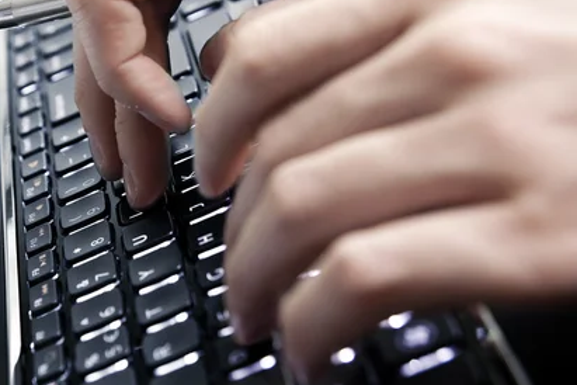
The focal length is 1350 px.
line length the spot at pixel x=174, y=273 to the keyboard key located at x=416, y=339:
7 cm.
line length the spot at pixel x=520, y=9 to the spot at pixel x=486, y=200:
5 cm.
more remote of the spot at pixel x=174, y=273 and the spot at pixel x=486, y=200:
The spot at pixel x=174, y=273.
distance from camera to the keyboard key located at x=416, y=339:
30 cm.
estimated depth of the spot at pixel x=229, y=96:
32 cm.
